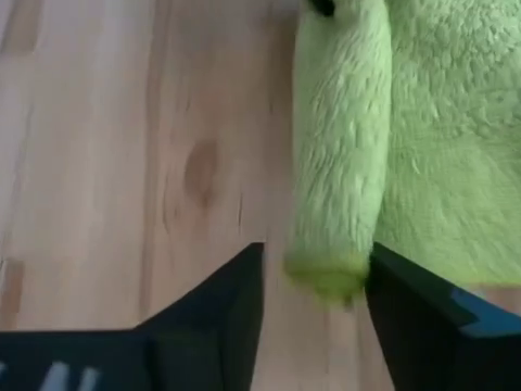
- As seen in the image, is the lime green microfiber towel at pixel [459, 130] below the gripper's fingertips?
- No.
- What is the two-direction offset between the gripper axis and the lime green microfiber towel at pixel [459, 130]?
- 5.1 centimeters right and 3.5 centimeters up.
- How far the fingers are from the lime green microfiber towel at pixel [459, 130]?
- 6.6 centimeters.
